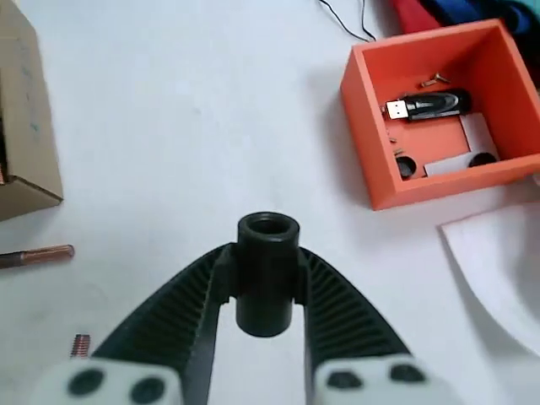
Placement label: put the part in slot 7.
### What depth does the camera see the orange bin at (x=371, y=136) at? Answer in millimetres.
238 mm

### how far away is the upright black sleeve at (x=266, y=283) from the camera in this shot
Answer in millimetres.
131 mm

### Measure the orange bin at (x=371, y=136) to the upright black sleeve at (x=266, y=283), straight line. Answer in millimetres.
142 mm

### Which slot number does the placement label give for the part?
Slot 7

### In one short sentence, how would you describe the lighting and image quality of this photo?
The scene is brightly lit, but the image is a little soft and low in detail.

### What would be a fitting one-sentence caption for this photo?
A robot gripper works above a white surface with an open box and other small items around it.

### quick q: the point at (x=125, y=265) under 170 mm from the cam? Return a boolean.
False

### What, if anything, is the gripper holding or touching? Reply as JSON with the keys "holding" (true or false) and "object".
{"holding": true, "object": "black hollow cylinder"}

